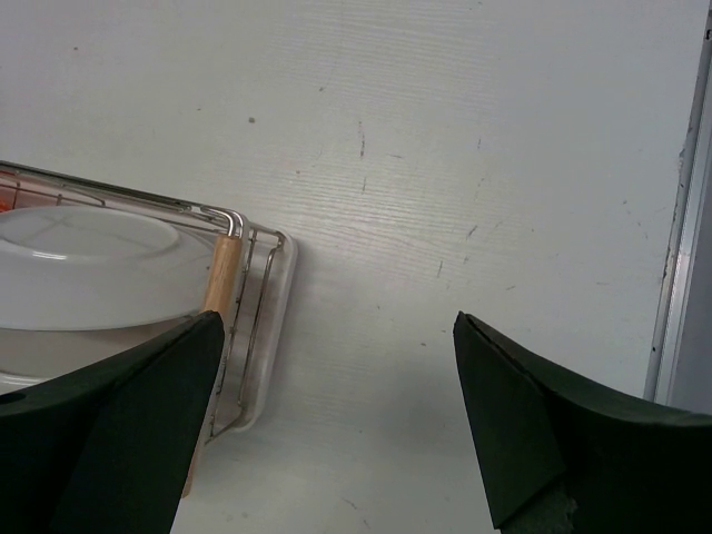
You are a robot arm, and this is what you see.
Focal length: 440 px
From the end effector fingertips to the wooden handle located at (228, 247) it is 0.106 m.
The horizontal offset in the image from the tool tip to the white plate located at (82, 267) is 0.147 m left.
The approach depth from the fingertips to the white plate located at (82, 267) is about 0.073 m.
